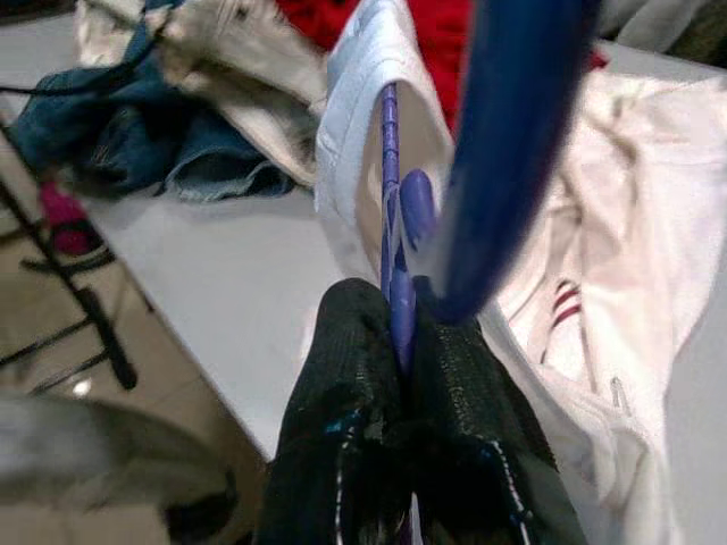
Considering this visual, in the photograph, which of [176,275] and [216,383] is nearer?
[216,383]

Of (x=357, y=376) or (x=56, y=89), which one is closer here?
(x=357, y=376)

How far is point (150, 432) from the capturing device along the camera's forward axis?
520 mm

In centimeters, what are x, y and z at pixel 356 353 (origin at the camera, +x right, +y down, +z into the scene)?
(-0.1, 1.1, 6.6)

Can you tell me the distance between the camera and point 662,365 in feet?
0.860

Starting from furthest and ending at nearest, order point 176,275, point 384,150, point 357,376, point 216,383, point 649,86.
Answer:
point 649,86 → point 176,275 → point 216,383 → point 384,150 → point 357,376

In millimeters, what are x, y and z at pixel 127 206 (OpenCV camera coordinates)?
(-210, -62, 410)

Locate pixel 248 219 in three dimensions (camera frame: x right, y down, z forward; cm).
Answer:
(-9.7, -4.7, 39.3)

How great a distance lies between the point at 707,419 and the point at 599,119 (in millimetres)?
288

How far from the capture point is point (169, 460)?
0.542 metres

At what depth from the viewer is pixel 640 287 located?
30.1 centimetres

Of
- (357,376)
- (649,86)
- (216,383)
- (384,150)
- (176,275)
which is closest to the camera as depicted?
(357,376)

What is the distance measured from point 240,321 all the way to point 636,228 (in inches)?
11.57

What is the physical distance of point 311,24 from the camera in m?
0.386

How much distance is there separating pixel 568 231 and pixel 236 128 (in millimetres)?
289

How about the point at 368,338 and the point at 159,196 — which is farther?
the point at 159,196

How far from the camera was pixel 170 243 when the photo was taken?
14.76 inches

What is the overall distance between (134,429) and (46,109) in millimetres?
331

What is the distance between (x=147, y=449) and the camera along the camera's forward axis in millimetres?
505

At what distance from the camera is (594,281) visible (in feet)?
1.016

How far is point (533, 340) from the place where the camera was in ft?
0.914

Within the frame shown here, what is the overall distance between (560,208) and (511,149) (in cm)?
31.7

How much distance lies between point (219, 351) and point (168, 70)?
25.9cm
